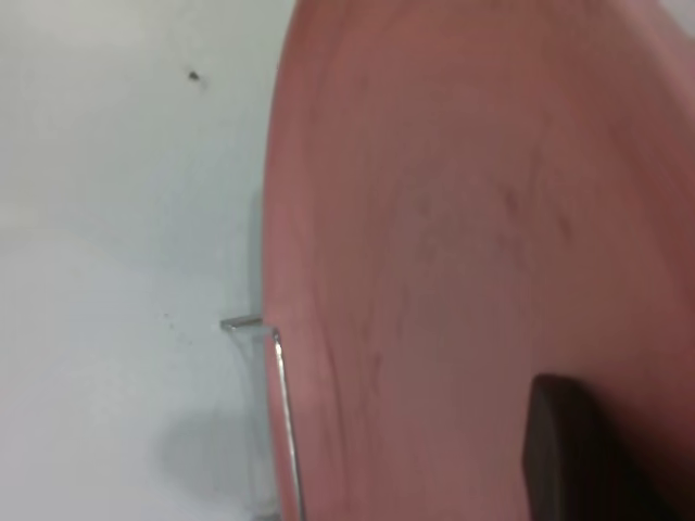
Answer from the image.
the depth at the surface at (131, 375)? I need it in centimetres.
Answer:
27.9 cm
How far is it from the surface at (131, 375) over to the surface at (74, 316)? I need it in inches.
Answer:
1.3 in
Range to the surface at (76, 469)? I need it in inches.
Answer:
10.5 in
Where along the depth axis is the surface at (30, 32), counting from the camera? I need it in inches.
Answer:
11.8 in
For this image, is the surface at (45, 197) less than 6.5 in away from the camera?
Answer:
no
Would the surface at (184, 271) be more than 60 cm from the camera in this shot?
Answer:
no
